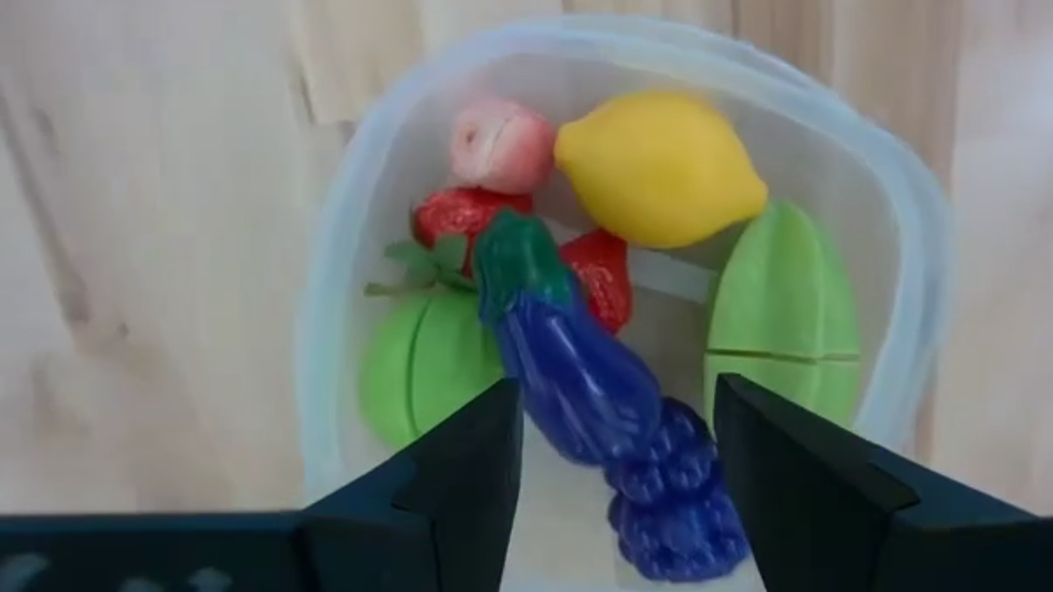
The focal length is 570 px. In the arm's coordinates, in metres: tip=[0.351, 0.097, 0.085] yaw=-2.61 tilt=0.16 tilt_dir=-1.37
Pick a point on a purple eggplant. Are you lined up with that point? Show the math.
Purple eggplant: pixel (585, 376)
Spot straight below the gripper: (597, 352)
Offset right in the image ≈ -0.002 m
Offset up in the image ≈ -0.006 m
Image right, in the arm's axes = (cos(yaw), sin(yaw)) = (cos(-2.61), sin(-2.61)) = (-0.862, -0.507)
Image up, in the arm's axes = (-sin(yaw), cos(yaw)) = (0.507, -0.862)
Move = offset right · image right + offset up · image up = -0.002 · (-0.862, -0.507) + (-0.006) · (0.507, -0.862) = (-0.001, 0.006) m
Goal = tip + move = (0.351, 0.097) + (-0.001, 0.006) = (0.350, 0.103) m
Length of the move = √((-0.001)² + 0.006²) = 0.006 m
Lined up (within 0.02 m)? 0.006 < 0.02, so yes
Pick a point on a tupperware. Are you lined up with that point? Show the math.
Tupperware: pixel (908, 280)
Spot straight below the gripper: (597, 352)
Offset right in the image ≈ 0.090 m
Offset up in the image ≈ 0.015 m
Image right, in the arm's axes = (cos(yaw), sin(yaw)) = (cos(-2.61), sin(-2.61)) = (-0.862, -0.507)
Image up, in the arm's axes = (-sin(yaw), cos(yaw)) = (0.507, -0.862)
Move = offset right · image right + offset up · image up = 0.090 · (-0.862, -0.507) + 0.015 · (0.507, -0.862) = (-0.070, -0.059) m
Goal = tip + move = (0.351, 0.097) + (-0.070, -0.059) = (0.281, 0.038) m
Length of the move = √((-0.070)² + (-0.059)²) = 0.092 m
Lined up (within 0.02 m)? 0.092 ≥ 0.02, so no
